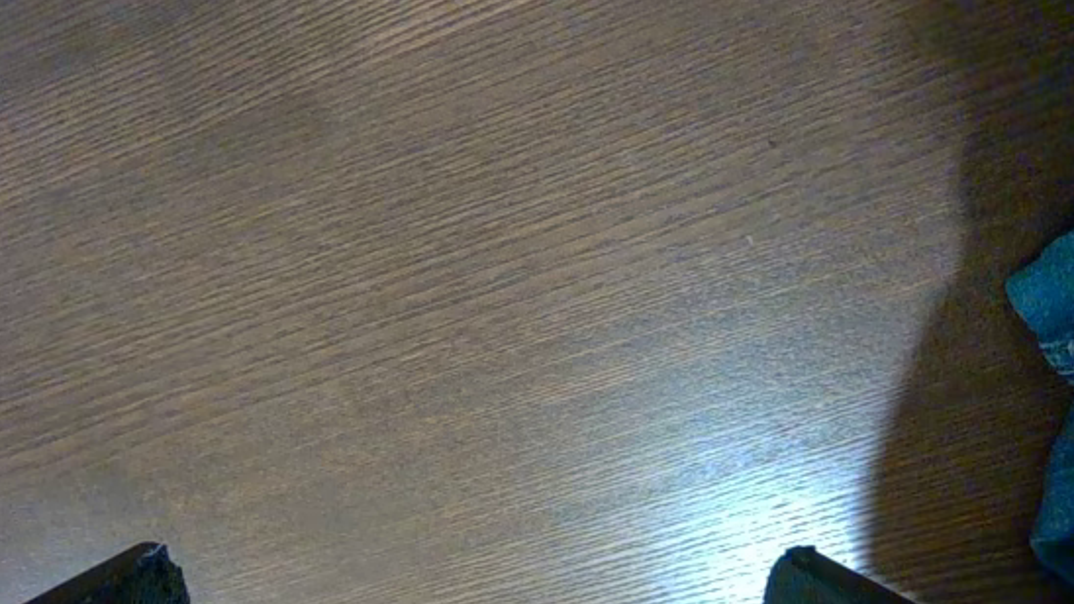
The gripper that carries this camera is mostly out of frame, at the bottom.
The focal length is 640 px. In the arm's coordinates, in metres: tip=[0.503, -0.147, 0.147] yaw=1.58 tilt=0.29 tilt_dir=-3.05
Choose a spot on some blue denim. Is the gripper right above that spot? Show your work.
Blue denim: pixel (1055, 289)
Where the gripper would land: (484, 382)
Error right in the picture ~ 0.200 m
Error up in the picture ~ 0.038 m
Picture right, in the arm's axes = (cos(yaw), sin(yaw)) = (cos(1.58), sin(1.58)) = (-0.009, 1.000)
Picture up, in the arm's axes = (-sin(yaw), cos(yaw)) = (-1.000, -0.009)
Move = error right * picture right + error up * picture up = 0.200 * (-0.009, 1.000) + 0.038 * (-1.000, -0.009) = (-0.040, 0.200) m
Goal = tip + move = (0.503, -0.147) + (-0.040, 0.200) = (0.463, 0.053) m
Length of the move = sqrt((-0.040)**2 + 0.200**2) = 0.204 m
Lined up (within 0.02 m)? 0.204 >= 0.02, so no
